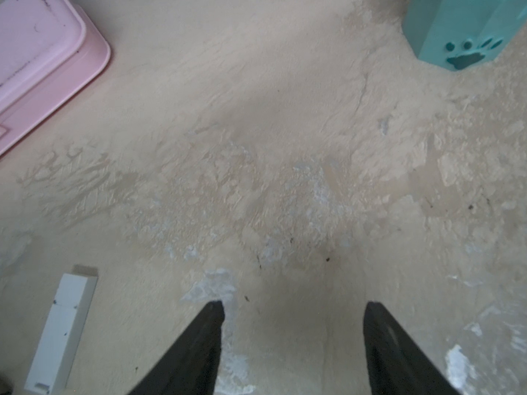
Move the jaws to point at the pink case at pixel (9, 73): how far each way?
A: 20 centimeters to the right, 7 centimeters up
B: 20 centimeters to the left, 7 centimeters down
C: 20 centimeters to the right, 7 centimeters down
D: 20 centimeters to the left, 7 centimeters up
Answer: D
If we only count the gripper's forward direction, how far is the pink case at pixel (9, 73) from the fingertips?
A: 12 centimeters
B: 18 centimeters
C: 26 centimeters
D: 8 centimeters
Answer: A
